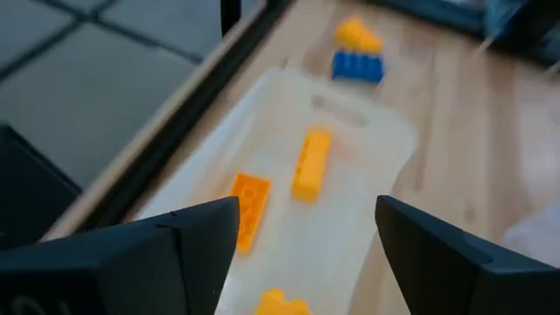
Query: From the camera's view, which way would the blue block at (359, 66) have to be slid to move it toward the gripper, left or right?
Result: Left
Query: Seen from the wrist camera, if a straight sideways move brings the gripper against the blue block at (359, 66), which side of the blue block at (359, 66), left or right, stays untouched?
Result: Right
